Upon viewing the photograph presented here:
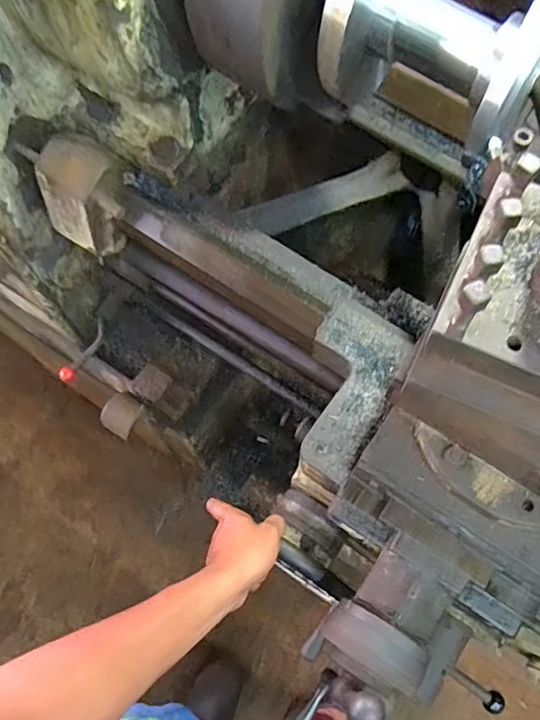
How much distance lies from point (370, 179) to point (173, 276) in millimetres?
327

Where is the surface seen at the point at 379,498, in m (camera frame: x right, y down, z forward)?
(0.111, 0.142, 0.540)

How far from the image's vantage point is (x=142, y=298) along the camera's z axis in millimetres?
1033

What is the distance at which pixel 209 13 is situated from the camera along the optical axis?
54.0cm

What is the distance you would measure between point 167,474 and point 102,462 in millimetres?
165

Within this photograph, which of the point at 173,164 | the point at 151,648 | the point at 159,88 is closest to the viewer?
the point at 151,648

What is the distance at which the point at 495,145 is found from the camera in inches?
19.40

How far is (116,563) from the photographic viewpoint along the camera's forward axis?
55.99 inches

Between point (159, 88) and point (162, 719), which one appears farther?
point (159, 88)

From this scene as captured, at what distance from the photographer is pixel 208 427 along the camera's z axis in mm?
1216

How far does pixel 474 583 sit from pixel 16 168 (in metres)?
0.737

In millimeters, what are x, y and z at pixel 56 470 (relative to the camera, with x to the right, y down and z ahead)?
(-547, 297, 1455)

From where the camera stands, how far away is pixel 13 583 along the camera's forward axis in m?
1.399

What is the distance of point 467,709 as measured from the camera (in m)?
1.208

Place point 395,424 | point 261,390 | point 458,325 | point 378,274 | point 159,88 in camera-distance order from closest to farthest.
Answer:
point 458,325, point 395,424, point 159,88, point 378,274, point 261,390

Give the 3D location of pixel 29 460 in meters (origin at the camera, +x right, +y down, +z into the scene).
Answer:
(-0.624, 0.272, 1.476)

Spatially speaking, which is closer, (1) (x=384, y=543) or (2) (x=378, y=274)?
(1) (x=384, y=543)

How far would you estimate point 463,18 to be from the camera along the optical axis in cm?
50.8

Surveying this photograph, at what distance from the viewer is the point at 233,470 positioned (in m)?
1.486

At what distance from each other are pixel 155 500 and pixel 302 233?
0.876 m

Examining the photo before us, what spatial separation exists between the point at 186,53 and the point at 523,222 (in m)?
0.442

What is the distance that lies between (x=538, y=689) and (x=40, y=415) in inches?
55.95
